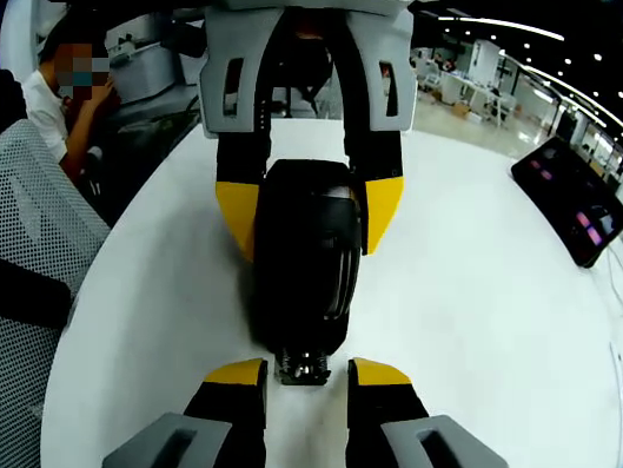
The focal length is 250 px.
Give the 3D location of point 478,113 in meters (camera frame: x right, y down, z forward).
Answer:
(2.854, -2.053, 3.188)

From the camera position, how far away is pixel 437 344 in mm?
135

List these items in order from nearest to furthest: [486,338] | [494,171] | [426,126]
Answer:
[486,338], [494,171], [426,126]

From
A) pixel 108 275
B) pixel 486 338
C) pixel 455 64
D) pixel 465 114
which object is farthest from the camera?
pixel 455 64

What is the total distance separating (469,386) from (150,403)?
0.196 m

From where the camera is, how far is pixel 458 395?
0.109 m

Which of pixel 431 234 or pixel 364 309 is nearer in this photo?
pixel 364 309

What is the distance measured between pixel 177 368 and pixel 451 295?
194 mm

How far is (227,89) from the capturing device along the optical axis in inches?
3.61

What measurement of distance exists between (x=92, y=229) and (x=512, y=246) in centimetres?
43.4

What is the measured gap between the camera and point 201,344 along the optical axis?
13.3 cm

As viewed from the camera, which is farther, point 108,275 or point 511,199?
point 511,199

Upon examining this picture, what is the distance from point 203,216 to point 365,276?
6.03 inches

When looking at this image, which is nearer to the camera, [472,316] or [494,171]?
[472,316]

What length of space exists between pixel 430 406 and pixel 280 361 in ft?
0.303

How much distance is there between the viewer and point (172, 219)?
0.212 metres

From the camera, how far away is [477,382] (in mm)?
113

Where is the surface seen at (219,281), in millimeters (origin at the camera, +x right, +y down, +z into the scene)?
(-66, 34, 168)

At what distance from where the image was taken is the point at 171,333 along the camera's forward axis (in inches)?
5.32

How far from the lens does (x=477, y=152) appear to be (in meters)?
0.363

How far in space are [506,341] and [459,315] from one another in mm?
49

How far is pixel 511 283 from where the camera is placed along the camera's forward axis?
16.7cm

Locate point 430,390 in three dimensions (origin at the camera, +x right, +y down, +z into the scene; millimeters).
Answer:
(71, 93, 115)
